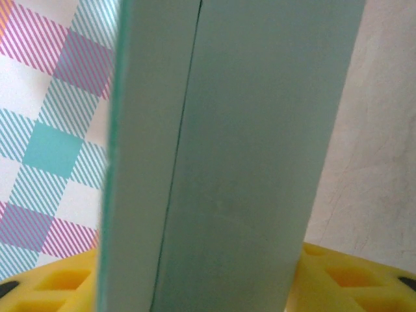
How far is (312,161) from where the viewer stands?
68 mm

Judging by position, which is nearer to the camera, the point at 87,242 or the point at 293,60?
the point at 293,60

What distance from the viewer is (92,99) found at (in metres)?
0.477

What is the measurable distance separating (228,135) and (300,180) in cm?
2.4

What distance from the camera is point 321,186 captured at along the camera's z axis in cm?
23.1

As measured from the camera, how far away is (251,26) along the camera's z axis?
5.9 cm

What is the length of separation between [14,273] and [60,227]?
0.478 feet

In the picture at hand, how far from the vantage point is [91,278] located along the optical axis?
0.214 feet

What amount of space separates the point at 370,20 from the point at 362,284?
0.287 m

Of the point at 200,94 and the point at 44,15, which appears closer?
the point at 200,94

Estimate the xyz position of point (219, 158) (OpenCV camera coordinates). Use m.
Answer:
(0.004, 0.001, 0.064)

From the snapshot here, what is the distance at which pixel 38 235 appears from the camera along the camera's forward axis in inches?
20.66

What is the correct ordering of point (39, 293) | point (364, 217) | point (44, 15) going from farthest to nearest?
point (44, 15) > point (364, 217) > point (39, 293)

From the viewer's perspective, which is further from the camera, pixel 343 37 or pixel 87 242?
pixel 87 242

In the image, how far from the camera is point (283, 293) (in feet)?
0.246

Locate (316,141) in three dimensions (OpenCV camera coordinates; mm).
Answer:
(29, -4, 67)

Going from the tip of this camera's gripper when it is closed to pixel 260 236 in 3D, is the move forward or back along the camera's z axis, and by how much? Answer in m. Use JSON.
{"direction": "back", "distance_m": 0.023}

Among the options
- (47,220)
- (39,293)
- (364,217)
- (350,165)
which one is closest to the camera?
(39,293)

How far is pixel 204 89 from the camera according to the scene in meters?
0.060

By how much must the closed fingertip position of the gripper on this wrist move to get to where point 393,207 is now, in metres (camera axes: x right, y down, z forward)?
(0.124, -0.002, 0.074)

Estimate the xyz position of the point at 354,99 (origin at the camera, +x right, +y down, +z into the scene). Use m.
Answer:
(0.140, -0.054, 0.237)

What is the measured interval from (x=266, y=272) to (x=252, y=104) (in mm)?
47

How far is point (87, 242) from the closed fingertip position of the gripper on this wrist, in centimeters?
54.1

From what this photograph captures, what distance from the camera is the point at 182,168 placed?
6.3 cm

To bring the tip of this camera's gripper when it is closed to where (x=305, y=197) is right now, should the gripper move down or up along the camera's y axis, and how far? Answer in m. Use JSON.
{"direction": "up", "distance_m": 0.024}

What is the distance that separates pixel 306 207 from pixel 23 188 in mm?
576

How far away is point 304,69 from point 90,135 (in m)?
0.495
